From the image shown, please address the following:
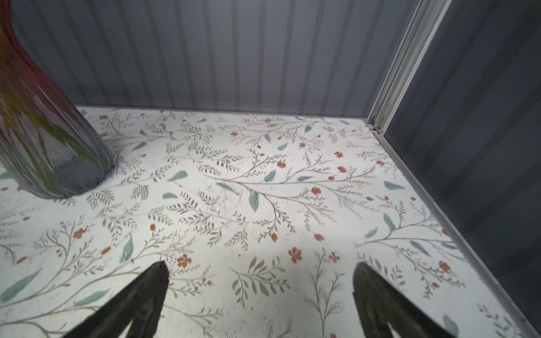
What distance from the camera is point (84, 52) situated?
0.426 m

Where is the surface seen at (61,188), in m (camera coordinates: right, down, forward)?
(-0.264, 0.029, 0.250)

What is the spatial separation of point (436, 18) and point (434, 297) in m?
0.439

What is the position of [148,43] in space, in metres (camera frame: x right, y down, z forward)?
(-0.243, -0.248, 0.412)

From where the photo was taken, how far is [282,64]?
435mm

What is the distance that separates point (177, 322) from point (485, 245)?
41.0 cm

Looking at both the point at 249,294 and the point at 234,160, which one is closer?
the point at 249,294

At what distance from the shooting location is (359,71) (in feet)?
1.447

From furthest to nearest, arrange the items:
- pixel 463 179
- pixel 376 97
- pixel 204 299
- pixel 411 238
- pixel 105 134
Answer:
pixel 376 97 > pixel 105 134 > pixel 463 179 > pixel 411 238 > pixel 204 299

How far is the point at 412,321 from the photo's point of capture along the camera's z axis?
0.200ft

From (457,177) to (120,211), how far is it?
0.518 metres

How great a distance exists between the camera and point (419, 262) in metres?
0.224

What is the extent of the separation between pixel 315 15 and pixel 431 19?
8.46 inches

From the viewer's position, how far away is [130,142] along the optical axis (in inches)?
14.30

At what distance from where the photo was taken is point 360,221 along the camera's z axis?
0.852 feet

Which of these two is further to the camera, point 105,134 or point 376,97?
point 376,97

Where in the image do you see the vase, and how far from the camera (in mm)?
(49, 152), 229 mm

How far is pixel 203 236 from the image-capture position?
0.236m
